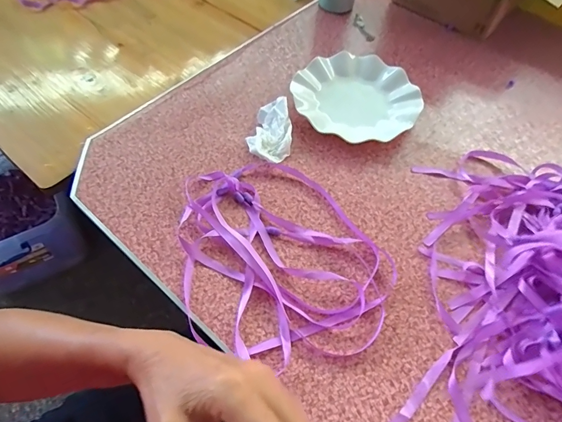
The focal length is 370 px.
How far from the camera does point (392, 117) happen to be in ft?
1.73

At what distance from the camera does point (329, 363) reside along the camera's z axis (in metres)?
0.37

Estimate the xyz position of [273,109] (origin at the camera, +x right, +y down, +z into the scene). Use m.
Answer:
(-0.010, -0.142, 0.518)

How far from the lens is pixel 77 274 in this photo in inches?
45.62

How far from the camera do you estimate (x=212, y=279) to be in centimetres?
40.6

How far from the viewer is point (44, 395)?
339 mm

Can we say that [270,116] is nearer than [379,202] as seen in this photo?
No

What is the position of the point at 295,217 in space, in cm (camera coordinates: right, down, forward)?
(1.7, 0.8, 45.4)

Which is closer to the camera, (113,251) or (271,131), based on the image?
(271,131)

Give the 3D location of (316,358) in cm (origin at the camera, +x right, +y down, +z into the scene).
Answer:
(3.5, 14.7, 36.8)

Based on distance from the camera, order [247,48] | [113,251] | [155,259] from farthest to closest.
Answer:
[113,251]
[247,48]
[155,259]

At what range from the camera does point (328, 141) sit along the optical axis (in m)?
0.52

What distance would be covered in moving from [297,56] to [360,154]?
0.23 meters

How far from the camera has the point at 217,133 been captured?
52.0 centimetres

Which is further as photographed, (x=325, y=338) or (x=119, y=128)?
(x=119, y=128)

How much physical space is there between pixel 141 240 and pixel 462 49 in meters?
0.62

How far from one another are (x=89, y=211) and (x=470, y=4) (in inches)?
26.37

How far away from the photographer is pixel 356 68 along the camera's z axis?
0.58 metres

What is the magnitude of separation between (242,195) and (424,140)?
0.28 metres

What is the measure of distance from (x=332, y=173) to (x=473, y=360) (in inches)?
10.41

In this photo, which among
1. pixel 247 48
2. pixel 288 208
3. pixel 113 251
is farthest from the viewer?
pixel 113 251

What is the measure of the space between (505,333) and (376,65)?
41.3 centimetres

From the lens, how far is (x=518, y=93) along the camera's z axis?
0.59 metres
